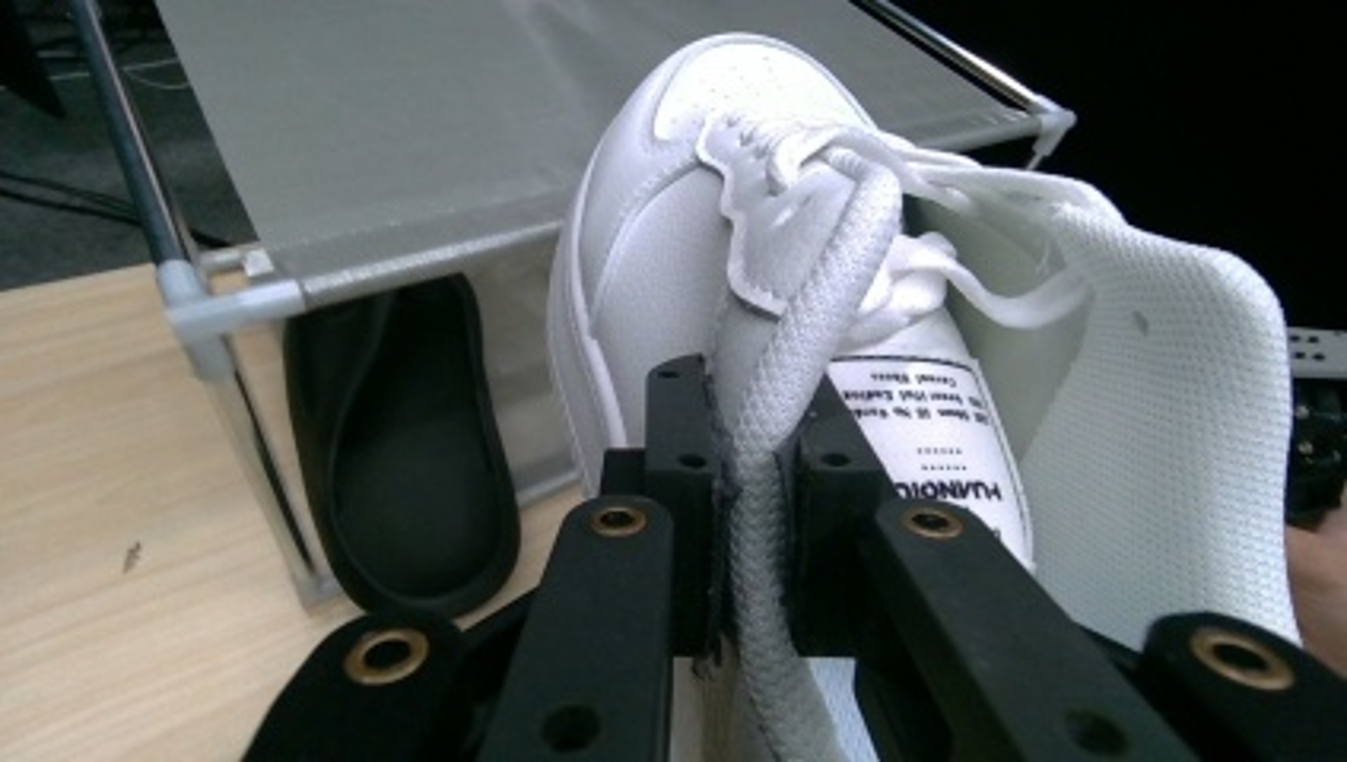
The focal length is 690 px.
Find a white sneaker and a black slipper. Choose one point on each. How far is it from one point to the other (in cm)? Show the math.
White sneaker: pixel (741, 255), depth ≈ 12.7 cm
Black slipper: pixel (408, 487), depth ≈ 34.8 cm
Gap in the image plane ≈ 16.6 cm
Depth gap = 34.8 − 12.7 = 22.1 cm
Distance = √(gap in the image plane² + depth gap²) = √(16.6² + 22.1²) = 27.6 cm
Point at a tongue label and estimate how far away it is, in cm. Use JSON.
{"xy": [919, 401], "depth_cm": 10.8}
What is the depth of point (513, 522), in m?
0.346
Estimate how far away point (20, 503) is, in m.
0.339
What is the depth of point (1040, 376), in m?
0.116
